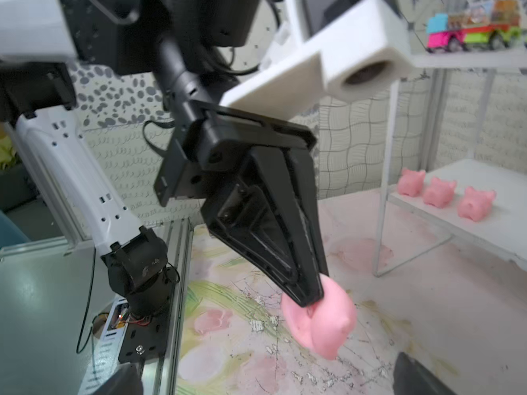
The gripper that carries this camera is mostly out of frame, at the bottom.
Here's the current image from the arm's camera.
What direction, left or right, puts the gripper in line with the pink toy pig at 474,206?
Right
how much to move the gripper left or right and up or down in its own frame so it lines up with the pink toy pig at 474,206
Right: 250 mm, then down: 38 mm
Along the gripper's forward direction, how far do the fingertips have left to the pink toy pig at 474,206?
236 mm
